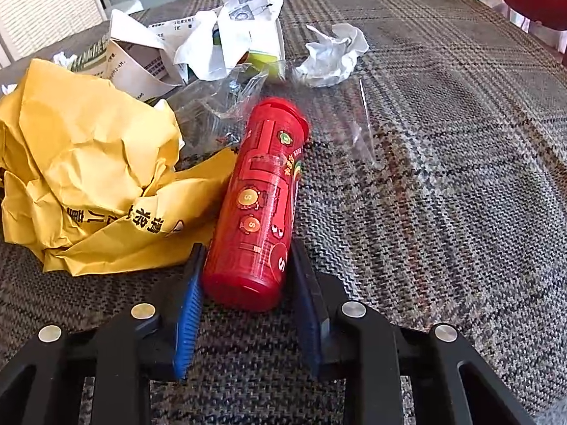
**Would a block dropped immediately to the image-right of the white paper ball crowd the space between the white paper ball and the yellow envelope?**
no

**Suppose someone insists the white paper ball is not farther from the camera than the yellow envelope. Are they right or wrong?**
wrong

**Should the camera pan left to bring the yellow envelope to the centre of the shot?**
yes

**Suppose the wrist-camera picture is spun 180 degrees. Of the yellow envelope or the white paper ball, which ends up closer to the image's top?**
the yellow envelope

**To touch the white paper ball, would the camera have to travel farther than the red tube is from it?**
yes

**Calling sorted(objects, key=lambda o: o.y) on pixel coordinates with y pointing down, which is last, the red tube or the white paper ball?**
the red tube

